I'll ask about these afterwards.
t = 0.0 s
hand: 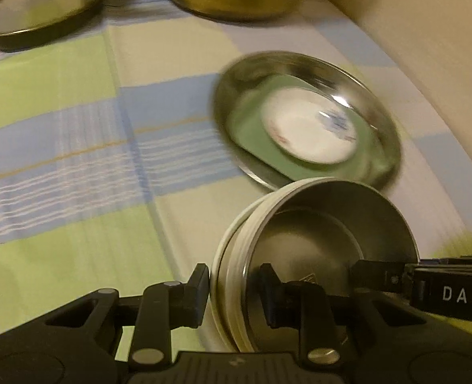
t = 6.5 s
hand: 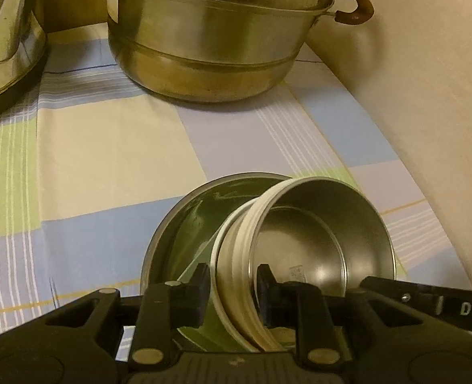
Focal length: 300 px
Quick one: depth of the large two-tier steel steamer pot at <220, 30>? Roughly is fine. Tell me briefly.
The large two-tier steel steamer pot at <220, 30> sits about 26 centimetres away.
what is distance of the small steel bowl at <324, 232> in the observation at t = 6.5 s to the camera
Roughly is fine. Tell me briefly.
About 19 centimetres.
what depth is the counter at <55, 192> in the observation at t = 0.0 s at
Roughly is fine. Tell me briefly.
24 centimetres or so.
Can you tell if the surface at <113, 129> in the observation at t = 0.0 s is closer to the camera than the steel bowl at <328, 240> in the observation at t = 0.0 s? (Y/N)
N
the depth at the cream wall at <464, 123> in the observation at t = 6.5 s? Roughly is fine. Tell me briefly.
It's roughly 30 centimetres from the lens.
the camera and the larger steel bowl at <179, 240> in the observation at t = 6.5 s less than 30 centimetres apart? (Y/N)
Y
